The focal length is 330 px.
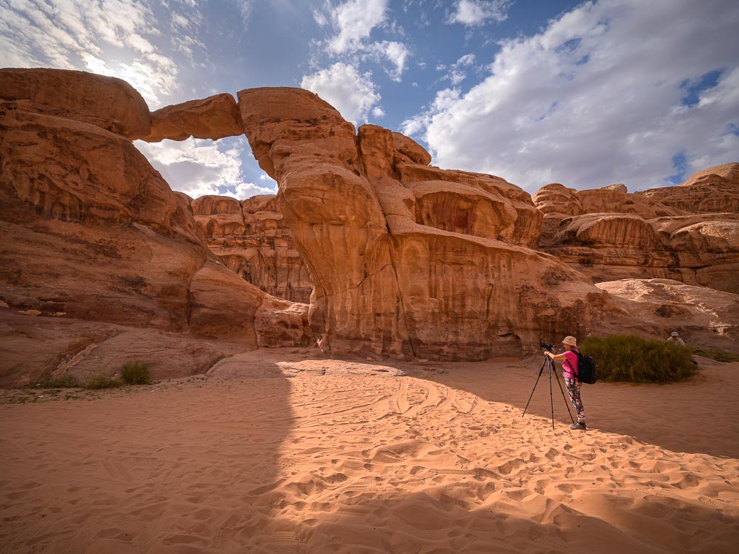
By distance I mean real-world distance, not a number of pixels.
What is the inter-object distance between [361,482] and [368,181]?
12931 millimetres

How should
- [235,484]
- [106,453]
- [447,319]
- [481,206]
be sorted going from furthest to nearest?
[481,206]
[447,319]
[106,453]
[235,484]

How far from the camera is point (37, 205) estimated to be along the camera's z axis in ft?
38.4

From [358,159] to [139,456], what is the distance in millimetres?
13876

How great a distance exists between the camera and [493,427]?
547 cm

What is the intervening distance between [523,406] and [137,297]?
498 inches

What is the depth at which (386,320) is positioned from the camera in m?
12.9

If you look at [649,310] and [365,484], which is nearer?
[365,484]

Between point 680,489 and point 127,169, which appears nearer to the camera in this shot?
point 680,489

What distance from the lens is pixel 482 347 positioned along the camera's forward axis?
41.4 feet

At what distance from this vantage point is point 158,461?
3.86 metres

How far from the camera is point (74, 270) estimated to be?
11092mm

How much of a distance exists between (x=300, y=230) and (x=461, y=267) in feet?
21.1

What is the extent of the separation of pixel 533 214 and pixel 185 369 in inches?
879

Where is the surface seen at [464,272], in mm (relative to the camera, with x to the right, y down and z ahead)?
(3665, -160, 12926)

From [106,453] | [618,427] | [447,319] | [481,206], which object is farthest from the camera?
[481,206]

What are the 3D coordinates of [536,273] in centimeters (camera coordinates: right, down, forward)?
(659, -13, 1326)

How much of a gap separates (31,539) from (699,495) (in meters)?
5.58

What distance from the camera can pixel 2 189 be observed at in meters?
11.2

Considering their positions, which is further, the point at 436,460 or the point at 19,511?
the point at 436,460

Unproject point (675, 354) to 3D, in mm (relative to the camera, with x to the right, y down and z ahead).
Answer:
(8277, 2106, 9099)

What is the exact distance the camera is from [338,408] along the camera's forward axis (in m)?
6.41

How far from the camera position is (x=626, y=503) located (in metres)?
2.95
